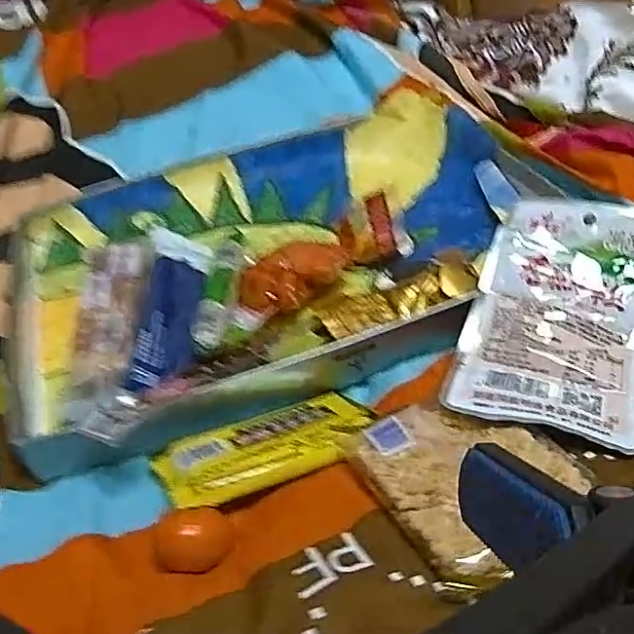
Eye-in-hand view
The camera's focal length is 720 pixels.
Q1. Should the camera pan left to bring the blue pack at pixel (x=161, y=319) to the centre of the shot?
A1. yes

Q2. If a slot were cut just big enough for the small orange round candy at pixel (x=193, y=540) to pass through lying flat, could the white vacuum pouch also pass through it?
A2. no

Q3. If someone looked at this image through the back of the sheet, on which side of the blue pack at pixel (x=161, y=319) would they see the white vacuum pouch, right or left?
A3. left

Q4. If you extend the line from the brown cracker-like pack at pixel (x=429, y=500) through the yellow snack bar beyond the yellow snack bar, does it keep heading right or left horizontally?
A4. left

Q5. Starting from the centre of the picture, which direction leads away from the snack box at pixel (x=214, y=319), left or right?
A5. right

Q6. Which way should a wrist camera swing, right or left, to re-center its view from the white vacuum pouch to the yellow snack bar?
A6. left

